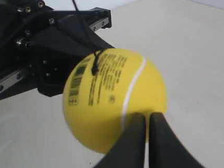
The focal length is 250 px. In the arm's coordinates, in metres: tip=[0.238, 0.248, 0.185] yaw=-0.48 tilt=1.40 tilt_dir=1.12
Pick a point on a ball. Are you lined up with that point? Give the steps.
Ball: pixel (112, 95)
Where the gripper would land if lowered straight down: (148, 131)
Offset right in the image ~ -0.013 m
Offset up in the image ~ 0.003 m
Image right, in the arm's axes = (cos(yaw), sin(yaw)) = (cos(-0.48), sin(-0.48)) = (0.887, -0.462)
Image up, in the arm's axes = (-sin(yaw), cos(yaw)) = (0.462, 0.887)
Move = offset right * image right + offset up * image up = -0.013 * (0.887, -0.462) + 0.003 * (0.462, 0.887) = (-0.010, 0.009) m
New position = tip + move = (0.238, 0.248) + (-0.010, 0.009) = (0.228, 0.257) m
Length of the move = sqrt((-0.010)**2 + 0.009**2) = 0.013 m
Lined up (within 0.02 m)? 0.013 < 0.02, so yes
